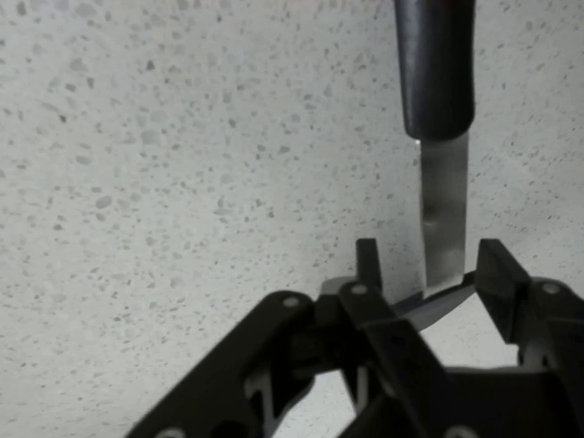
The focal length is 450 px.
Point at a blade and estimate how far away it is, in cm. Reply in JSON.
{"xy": [443, 154], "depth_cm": 15.2}
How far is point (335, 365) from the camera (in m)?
0.122
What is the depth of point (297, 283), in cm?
22.0
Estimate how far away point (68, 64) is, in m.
0.125
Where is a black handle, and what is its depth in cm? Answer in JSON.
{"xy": [435, 22], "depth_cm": 12.9}
